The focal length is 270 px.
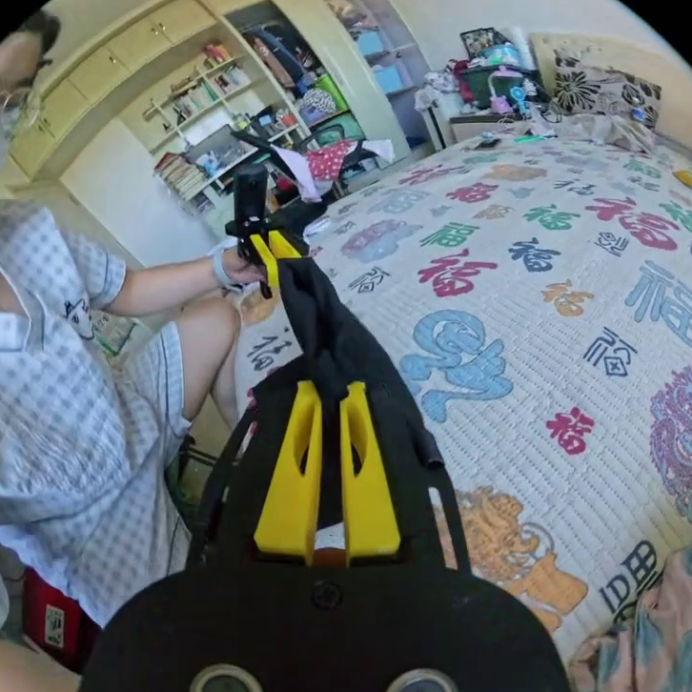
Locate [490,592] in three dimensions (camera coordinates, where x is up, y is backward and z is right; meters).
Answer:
(-0.051, -0.037, 0.033)

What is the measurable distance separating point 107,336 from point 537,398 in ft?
7.104

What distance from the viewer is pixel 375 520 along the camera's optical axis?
5.8 cm

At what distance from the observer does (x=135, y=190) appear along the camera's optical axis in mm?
1947

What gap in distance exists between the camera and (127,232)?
2.122m

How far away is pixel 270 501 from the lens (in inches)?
2.43

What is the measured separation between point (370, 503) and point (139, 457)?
0.413 meters

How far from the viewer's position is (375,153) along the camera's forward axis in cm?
118.4

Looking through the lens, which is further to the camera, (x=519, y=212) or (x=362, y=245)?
(x=362, y=245)

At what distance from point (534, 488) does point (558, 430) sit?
0.061 meters

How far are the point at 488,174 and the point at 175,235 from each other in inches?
111.32

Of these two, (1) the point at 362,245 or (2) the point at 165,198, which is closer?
(1) the point at 362,245

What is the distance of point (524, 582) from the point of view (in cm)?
12.9

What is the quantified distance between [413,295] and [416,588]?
0.399m

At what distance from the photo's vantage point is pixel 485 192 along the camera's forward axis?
56.1 cm

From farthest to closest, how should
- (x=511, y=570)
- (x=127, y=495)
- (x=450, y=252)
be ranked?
(x=450, y=252)
(x=127, y=495)
(x=511, y=570)

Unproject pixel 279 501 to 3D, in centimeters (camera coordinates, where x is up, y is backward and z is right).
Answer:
(-4.1, -6.2, -1.8)

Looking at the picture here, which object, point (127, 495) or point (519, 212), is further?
point (519, 212)

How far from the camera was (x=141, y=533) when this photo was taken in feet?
0.731

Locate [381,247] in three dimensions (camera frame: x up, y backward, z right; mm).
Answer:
(213, -560, 77)

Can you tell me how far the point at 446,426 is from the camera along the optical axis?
0.837 feet

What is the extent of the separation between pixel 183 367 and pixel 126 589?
1.410 ft

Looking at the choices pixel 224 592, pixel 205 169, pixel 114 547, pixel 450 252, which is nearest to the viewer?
pixel 224 592
